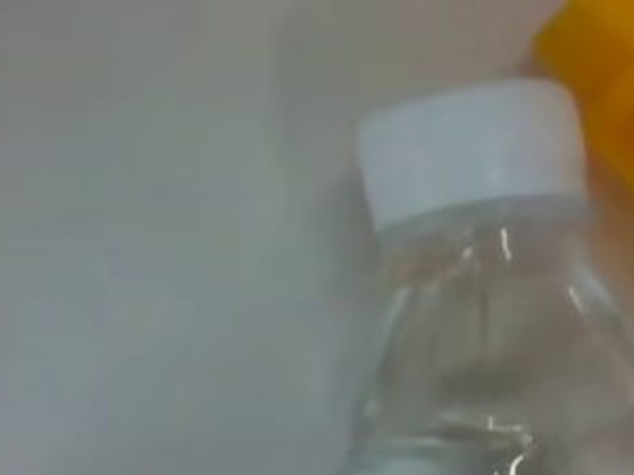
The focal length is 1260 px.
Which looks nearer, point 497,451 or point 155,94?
point 497,451

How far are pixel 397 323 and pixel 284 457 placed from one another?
1.17 inches

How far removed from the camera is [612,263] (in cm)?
21.9

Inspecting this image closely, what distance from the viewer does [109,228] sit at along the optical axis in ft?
0.670

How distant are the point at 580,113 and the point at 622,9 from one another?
3.0 centimetres

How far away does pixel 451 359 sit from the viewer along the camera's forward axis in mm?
187

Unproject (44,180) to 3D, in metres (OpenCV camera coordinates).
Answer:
(-0.044, -0.009, 0.204)

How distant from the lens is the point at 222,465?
20.1cm

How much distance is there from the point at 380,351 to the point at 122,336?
0.042m

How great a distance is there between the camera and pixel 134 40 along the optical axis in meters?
0.211

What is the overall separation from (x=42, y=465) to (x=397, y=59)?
9.0 centimetres

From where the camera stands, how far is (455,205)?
0.181 m

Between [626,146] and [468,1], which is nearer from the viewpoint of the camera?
[626,146]

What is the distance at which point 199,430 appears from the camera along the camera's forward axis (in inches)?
7.92

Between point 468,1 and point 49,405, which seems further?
point 468,1

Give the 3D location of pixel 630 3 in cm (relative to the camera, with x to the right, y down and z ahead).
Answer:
(4.0, -3.0, 16.7)

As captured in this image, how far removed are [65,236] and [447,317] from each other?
63mm

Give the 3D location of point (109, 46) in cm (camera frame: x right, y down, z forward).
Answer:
(-3.5, -3.2, 21.0)

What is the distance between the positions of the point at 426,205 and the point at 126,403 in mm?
58

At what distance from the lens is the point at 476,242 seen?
18.4cm

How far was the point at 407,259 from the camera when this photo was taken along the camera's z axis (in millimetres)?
188
